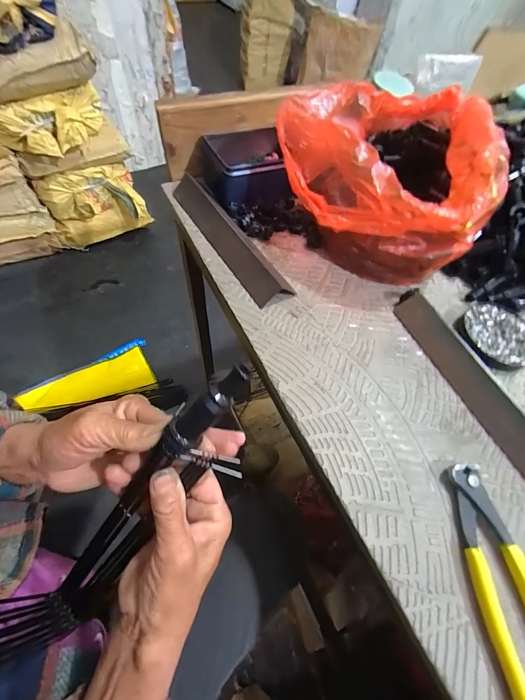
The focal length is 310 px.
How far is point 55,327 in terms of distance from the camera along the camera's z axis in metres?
1.31

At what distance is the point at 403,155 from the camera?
472 mm

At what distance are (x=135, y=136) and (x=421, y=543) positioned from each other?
2304 mm

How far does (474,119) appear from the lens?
0.36 meters

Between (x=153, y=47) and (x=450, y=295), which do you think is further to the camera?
(x=153, y=47)

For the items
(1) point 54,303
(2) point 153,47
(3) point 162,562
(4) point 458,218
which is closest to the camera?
(3) point 162,562

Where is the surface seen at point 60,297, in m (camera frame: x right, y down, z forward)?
(-0.892, -0.232, 1.386)

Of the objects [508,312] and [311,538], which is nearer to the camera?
[508,312]

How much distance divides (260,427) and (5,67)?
1.43 m

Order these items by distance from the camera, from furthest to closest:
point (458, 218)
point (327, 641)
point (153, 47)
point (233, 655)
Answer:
point (153, 47)
point (327, 641)
point (233, 655)
point (458, 218)

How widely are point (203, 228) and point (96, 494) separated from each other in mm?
367

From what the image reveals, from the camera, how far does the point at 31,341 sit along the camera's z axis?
1.29 meters

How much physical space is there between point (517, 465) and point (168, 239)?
5.411 ft

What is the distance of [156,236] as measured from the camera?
1627 mm

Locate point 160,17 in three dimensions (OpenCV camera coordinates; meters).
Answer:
(-0.486, -1.583, 1.491)

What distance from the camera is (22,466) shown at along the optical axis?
225 millimetres

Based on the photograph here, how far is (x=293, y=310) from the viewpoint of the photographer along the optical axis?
0.36 meters

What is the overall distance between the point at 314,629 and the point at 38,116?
1893 millimetres

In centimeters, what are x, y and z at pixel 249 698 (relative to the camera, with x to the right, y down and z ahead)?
(-3.0, 79.5, 71.4)

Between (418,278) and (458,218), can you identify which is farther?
(418,278)

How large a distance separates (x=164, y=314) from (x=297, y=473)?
86.6 centimetres

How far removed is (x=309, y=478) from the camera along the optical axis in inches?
35.16

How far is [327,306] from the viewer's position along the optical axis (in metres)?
0.37
